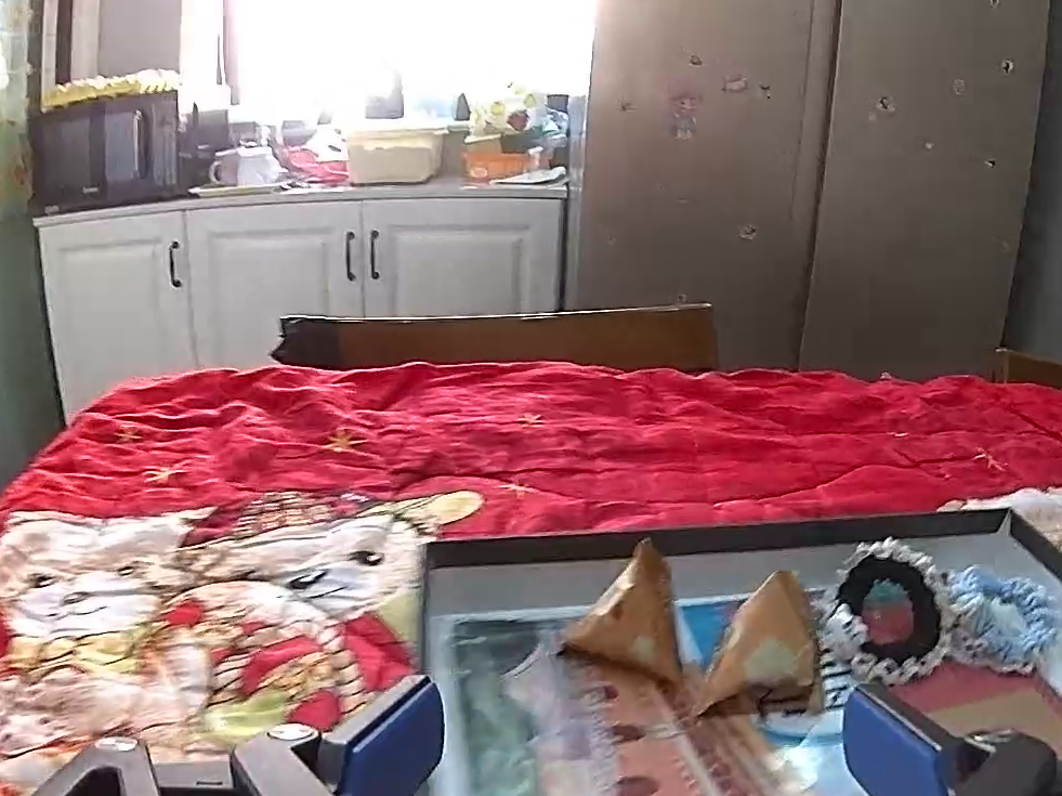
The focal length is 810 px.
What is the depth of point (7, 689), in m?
0.270
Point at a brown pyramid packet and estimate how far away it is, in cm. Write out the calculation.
Pixel: (628, 627)
Opposite edges: (620, 665), (660, 555)
Size in the image = sqrt((660 - 620)^2 + (665 - 555)^2) = 117 px
Actual size ≈ 4.8 cm
Depth = focal length * actual size / size in the image = 810 * 4.8 / 117 = 33.2 cm
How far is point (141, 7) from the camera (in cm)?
159.5
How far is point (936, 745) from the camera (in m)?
0.109
